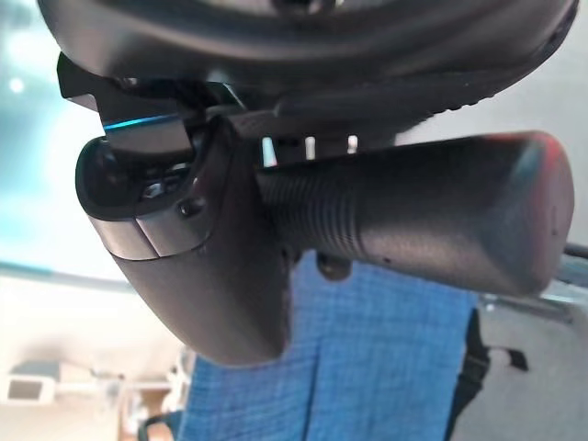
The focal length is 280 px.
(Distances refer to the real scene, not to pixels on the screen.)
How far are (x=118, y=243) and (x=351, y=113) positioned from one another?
0.207ft

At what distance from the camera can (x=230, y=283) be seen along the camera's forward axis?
0.076 metres

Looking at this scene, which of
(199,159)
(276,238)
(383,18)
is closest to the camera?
(383,18)

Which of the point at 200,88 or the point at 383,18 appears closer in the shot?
the point at 383,18

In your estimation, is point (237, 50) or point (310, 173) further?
point (310, 173)

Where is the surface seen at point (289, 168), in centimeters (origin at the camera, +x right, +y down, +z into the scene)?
(-0.1, -2.0, 9.0)

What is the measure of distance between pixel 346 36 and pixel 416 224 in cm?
4.0

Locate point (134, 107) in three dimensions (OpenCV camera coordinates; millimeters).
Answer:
(-35, -27, 62)

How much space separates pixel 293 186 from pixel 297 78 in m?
0.034

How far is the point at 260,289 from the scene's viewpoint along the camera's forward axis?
8.4cm

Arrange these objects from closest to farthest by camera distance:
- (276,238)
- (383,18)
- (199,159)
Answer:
(383,18) → (199,159) → (276,238)

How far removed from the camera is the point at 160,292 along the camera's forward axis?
2.96 inches

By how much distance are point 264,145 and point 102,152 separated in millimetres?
52

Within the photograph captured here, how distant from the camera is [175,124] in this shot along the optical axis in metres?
0.063

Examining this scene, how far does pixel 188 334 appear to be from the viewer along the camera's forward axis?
0.088 m

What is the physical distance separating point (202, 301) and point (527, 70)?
9.7 centimetres

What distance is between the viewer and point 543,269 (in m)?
0.057

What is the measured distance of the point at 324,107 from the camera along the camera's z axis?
0.205 feet

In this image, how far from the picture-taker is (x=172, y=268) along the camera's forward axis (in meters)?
0.070

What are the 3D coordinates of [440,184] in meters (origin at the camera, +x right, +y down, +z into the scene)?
(0.032, -0.010, 0.061)

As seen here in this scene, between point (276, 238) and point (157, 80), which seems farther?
point (276, 238)

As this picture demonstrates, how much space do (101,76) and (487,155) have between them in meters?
0.082

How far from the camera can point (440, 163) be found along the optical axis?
62 mm
